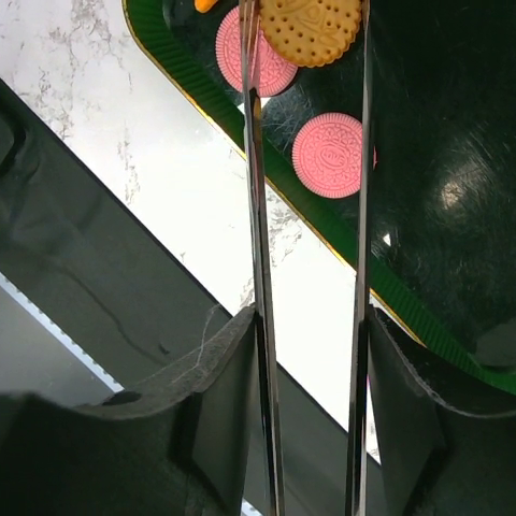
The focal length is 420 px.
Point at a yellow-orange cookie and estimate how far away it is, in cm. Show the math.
Pixel: (311, 32)
Endpoints: (264, 33), (356, 33)
Size in pixels = 356 - 264 = 92 px
Physical size ≈ 4.3 cm
Depth = focal length * physical size / size in pixels = 420 * 4.3 / 92 = 19.6 cm
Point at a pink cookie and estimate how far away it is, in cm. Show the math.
Pixel: (327, 147)
Endpoints: (327, 114), (327, 197)
Size in pixels = 197 - 114 = 83 px
Physical size ≈ 4.3 cm
Depth = focal length * physical size / size in pixels = 420 * 4.3 / 83 = 21.8 cm
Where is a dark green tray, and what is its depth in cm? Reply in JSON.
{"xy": [442, 34], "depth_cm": 19.7}
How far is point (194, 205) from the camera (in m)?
0.26
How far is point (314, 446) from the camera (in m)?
0.31
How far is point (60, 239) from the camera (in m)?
0.29
